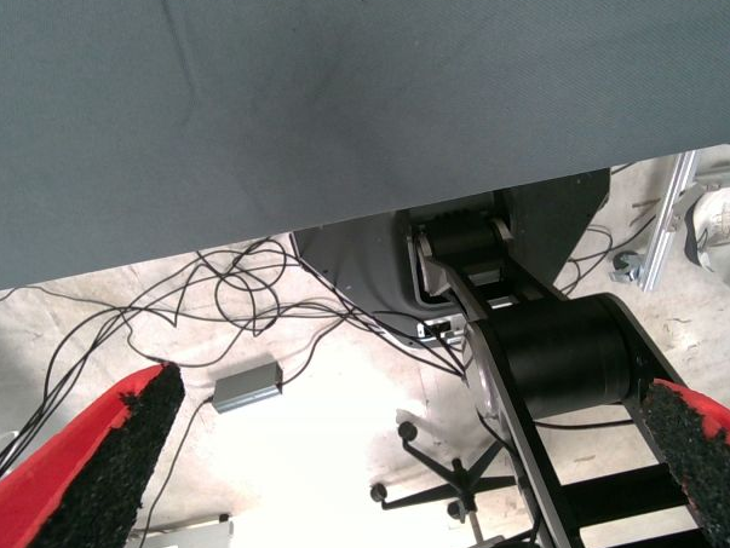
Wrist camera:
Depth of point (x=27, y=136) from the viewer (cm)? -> The camera is 18.5 centimetres from point (x=27, y=136).
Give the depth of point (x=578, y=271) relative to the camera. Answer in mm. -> Point (x=578, y=271) sits about 1373 millimetres away.
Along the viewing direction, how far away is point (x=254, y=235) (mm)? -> 221 millimetres.
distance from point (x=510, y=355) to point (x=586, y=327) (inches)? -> I get 3.5 inches.
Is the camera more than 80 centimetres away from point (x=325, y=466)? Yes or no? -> Yes
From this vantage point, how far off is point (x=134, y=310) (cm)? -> Looks like 131.7 centimetres.
